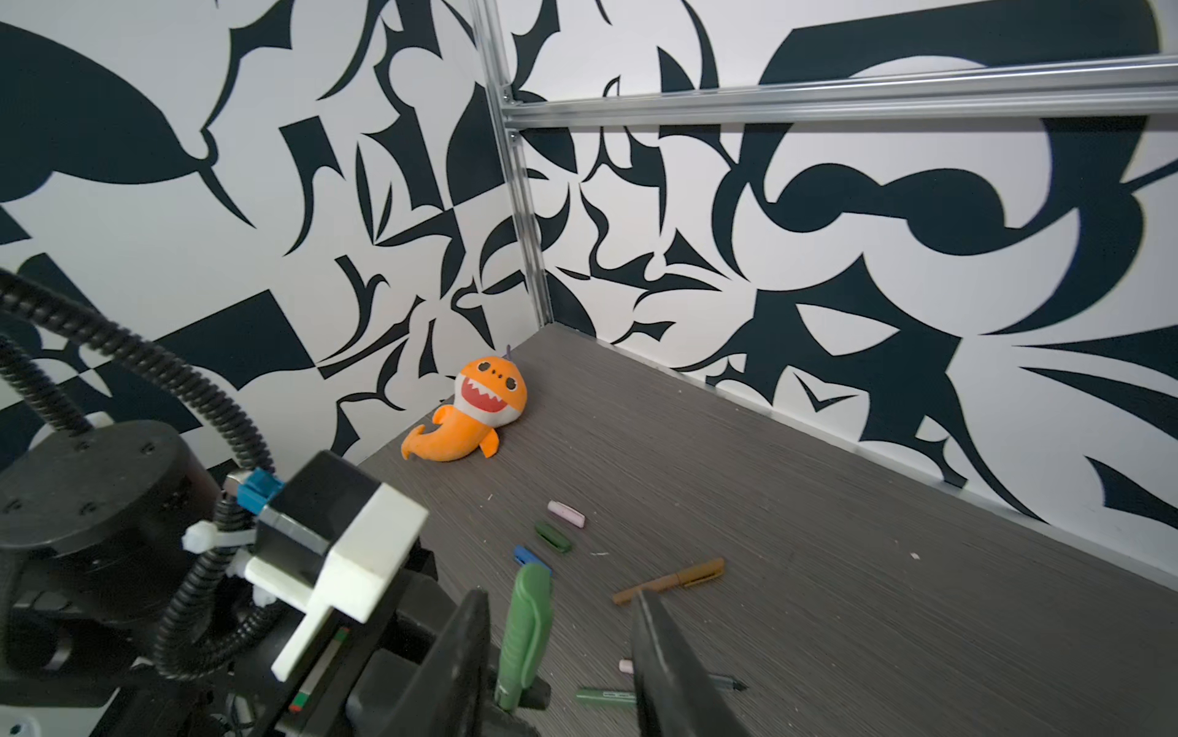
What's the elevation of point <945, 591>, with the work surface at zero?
0.0 cm
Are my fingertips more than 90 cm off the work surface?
no
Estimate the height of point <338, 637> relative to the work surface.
32.4 cm
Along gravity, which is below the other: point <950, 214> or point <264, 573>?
point <950, 214>
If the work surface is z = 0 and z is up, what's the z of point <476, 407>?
7.1 cm
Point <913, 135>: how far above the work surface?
36.5 cm
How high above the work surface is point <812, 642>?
0.0 cm
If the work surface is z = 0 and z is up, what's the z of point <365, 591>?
37.5 cm
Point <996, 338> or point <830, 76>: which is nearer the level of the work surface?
point <996, 338>
